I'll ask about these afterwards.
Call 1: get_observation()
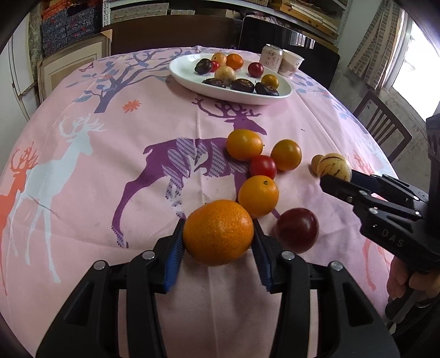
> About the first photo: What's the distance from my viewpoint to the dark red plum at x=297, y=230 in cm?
12.0 cm
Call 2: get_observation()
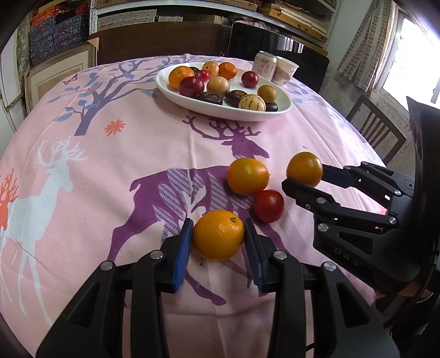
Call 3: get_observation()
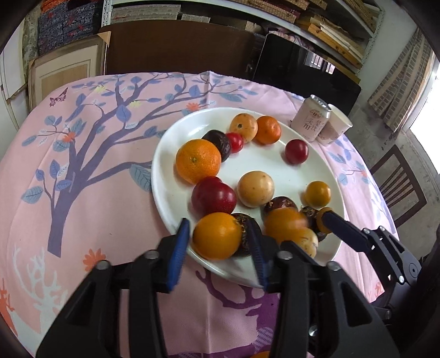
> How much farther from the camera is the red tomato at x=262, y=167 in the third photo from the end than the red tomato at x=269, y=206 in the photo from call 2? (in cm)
2.4 cm
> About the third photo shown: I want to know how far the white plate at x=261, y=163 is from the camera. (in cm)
23.8 cm
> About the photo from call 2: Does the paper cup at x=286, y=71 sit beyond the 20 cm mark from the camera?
Yes
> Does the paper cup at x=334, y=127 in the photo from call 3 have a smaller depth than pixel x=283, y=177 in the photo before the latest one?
No
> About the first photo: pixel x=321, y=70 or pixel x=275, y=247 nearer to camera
Pixel x=275, y=247
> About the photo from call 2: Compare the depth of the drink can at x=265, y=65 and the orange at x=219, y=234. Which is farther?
The drink can
